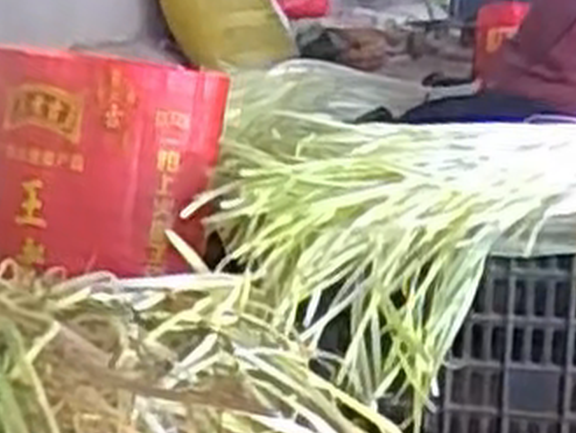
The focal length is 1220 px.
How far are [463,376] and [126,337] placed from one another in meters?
0.70

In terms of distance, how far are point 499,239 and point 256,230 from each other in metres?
0.24

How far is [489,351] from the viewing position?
4.144 ft

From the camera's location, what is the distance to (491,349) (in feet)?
4.14

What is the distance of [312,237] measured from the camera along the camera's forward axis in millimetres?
1156

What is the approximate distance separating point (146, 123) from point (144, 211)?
10.7cm

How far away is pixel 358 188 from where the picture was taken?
1.18m

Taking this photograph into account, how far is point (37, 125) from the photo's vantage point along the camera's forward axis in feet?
4.64

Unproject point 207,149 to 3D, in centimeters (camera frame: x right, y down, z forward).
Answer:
(-9.2, -7.6, 140.6)

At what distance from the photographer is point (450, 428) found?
1.28 m

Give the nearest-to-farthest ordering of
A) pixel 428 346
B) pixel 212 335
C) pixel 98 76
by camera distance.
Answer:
pixel 212 335, pixel 428 346, pixel 98 76

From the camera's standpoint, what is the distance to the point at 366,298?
1.17 m

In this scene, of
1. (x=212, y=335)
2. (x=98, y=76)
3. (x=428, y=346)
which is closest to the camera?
(x=212, y=335)

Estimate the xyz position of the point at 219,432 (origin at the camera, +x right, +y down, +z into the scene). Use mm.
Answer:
(-35, 111, 622)

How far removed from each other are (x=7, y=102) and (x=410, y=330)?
57.6cm

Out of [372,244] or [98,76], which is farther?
[98,76]

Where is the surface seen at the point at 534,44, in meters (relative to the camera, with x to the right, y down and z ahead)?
(0.344, -0.238, 1.704)

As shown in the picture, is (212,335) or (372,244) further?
(372,244)

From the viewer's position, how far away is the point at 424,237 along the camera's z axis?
1.16 metres

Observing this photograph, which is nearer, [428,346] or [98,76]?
[428,346]

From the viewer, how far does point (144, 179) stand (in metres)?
1.37

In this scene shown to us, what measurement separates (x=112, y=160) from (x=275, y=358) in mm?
726

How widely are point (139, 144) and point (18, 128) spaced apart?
17.5cm
